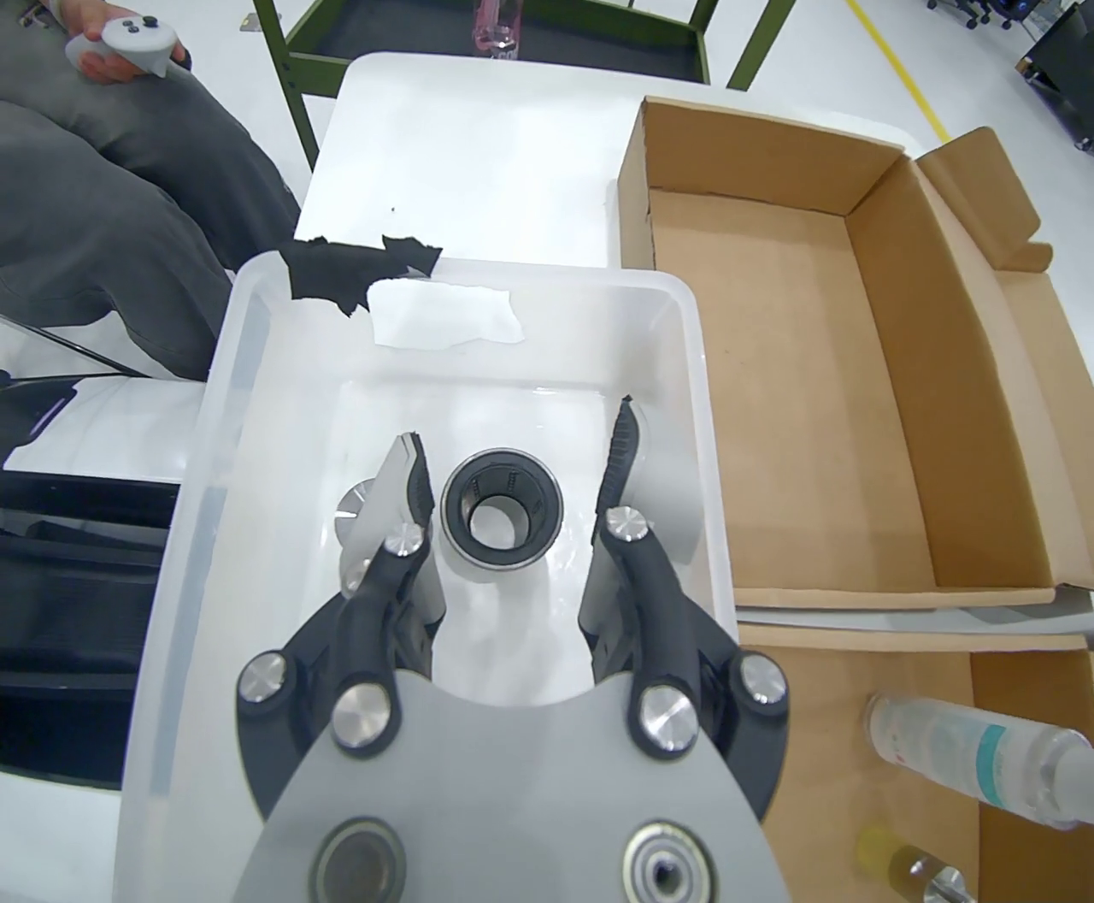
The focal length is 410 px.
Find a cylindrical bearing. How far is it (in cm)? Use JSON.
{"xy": [507, 478], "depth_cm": 19.3}
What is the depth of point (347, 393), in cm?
25.9
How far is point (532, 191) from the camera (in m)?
0.33
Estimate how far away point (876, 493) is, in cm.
25.8
